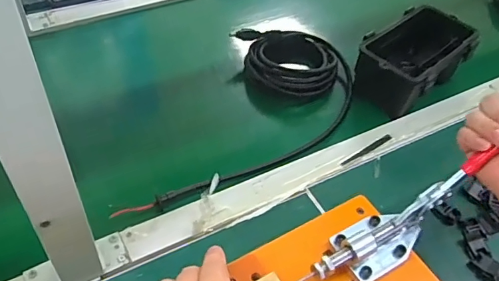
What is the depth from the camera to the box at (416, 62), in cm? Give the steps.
Edges: (359, 96), (458, 19)
Actual size across the view ≈ 18.1 cm
Apparent size = √((458 − 359)² + (96 − 19)²) = 125 px
Focal length ≈ 460 px
Depth = focal length × actual size / apparent size = 460 × 18.1 / 125 = 66.6 cm
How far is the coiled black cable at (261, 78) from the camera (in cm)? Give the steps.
Edges: (110, 217), (346, 62)
Actual size across the view ≈ 37.9 cm
Apparent size = √((346 − 110)² + (217 − 62)²) = 282 px
Depth = focal length × actual size / apparent size = 460 × 37.9 / 282 = 61.8 cm
